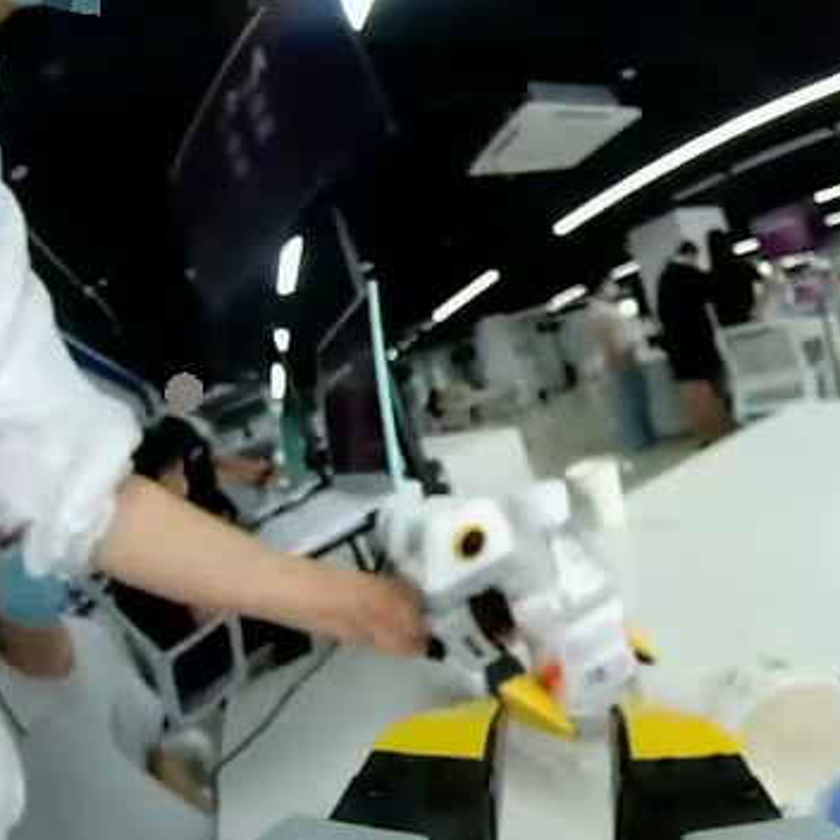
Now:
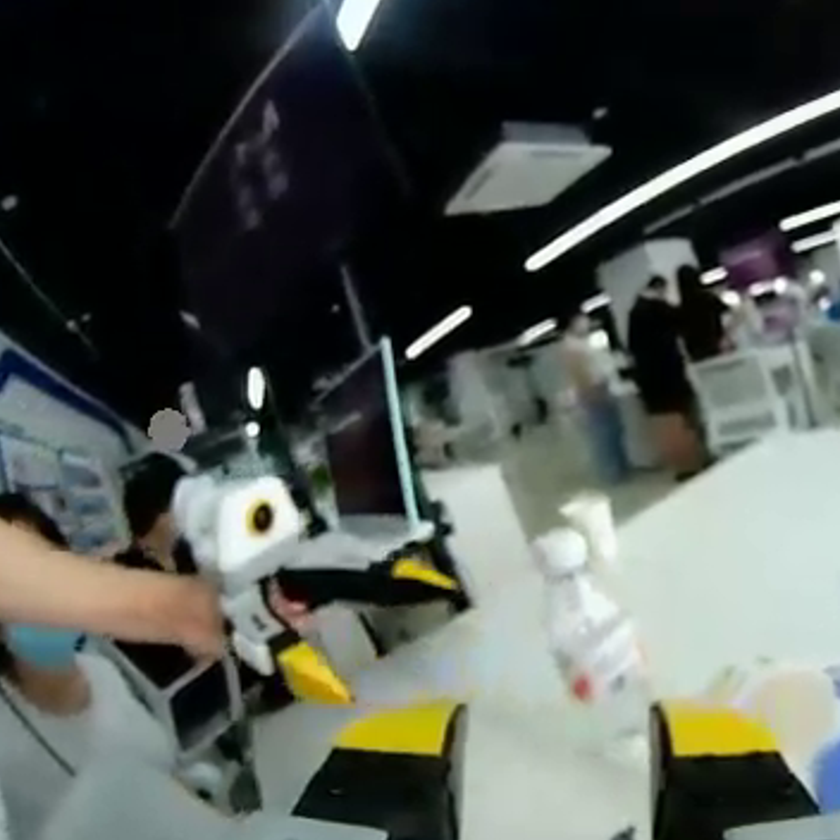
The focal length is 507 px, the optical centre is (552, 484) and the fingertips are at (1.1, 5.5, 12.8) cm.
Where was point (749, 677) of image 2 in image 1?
[756, 681]
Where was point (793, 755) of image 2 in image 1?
[796, 775]
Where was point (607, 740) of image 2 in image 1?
[580, 740]
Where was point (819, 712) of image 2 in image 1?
out of view
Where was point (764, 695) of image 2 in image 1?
[773, 705]
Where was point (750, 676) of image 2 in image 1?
[756, 681]
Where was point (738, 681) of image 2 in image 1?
[742, 685]
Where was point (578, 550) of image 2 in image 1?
[559, 507]
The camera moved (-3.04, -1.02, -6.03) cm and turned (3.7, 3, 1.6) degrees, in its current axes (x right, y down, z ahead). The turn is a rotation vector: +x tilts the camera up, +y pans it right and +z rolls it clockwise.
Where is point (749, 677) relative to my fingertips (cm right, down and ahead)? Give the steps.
Match in image 1: (756, 681)
Lens distortion: too large to triangulate
Depth by eye ~ 27.6 cm
Right of the camera ~ 12.0 cm
Down from the camera ~ 11.7 cm
Offset = (right, down, depth) - fingertips = (12.0, 11.7, 27.6) - (1.1, 5.5, 12.8) = (10.9, 6.2, 14.8) cm
Between the fingers? no
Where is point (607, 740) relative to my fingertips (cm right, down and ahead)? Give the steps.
Match in image 1: (580, 740)
Lens distortion: too large to triangulate
Depth by eye ~ 32.9 cm
Right of the camera ~ 3.9 cm
Down from the camera ~ 18.4 cm
Offset = (right, down, depth) - fingertips = (3.9, 18.4, 32.9) - (1.1, 5.5, 12.8) = (2.8, 12.9, 20.1) cm
Between the fingers? no
